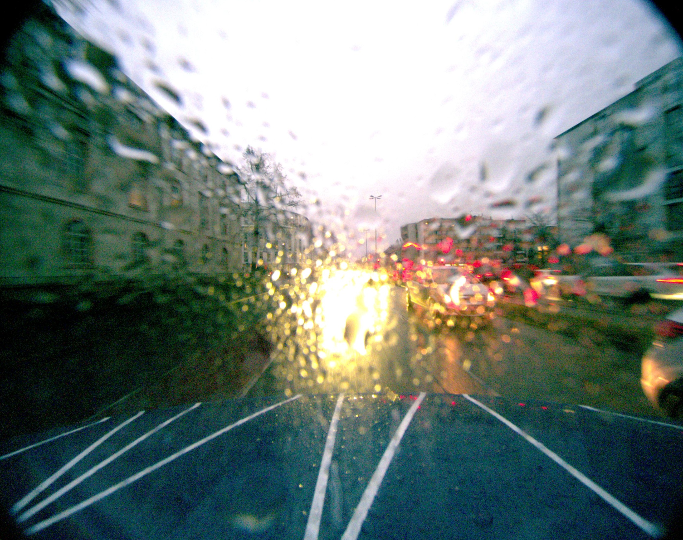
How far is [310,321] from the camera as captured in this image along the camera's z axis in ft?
25.8

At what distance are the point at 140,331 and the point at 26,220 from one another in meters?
8.59

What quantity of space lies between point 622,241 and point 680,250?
14.0 feet

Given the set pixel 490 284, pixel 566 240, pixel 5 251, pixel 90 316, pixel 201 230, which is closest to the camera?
pixel 490 284

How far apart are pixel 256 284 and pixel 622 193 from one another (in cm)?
3817

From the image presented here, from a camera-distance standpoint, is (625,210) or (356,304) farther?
(625,210)

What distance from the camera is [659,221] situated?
21.7 m

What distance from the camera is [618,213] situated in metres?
24.8

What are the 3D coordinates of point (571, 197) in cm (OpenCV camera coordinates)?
(2830, -933, 2966)

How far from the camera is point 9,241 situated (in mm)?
9324

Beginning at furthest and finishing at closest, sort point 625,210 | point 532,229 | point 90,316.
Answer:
1. point 532,229
2. point 625,210
3. point 90,316

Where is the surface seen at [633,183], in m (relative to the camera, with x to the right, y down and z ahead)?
(28.60, -8.73, 23.63)

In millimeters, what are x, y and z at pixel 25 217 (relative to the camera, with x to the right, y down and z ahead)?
(-12965, -2235, 9810)

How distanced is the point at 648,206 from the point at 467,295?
99.1 ft

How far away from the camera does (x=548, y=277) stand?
51.7ft

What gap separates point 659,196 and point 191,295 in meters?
39.1

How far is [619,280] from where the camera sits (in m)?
9.07

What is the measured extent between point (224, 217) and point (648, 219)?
41.9 m

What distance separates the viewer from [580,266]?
2871cm

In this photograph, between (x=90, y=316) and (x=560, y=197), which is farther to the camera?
(x=560, y=197)

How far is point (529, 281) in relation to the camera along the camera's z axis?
48.0 ft

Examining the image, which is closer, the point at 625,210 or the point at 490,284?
the point at 490,284

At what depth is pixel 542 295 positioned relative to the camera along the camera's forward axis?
13147 mm
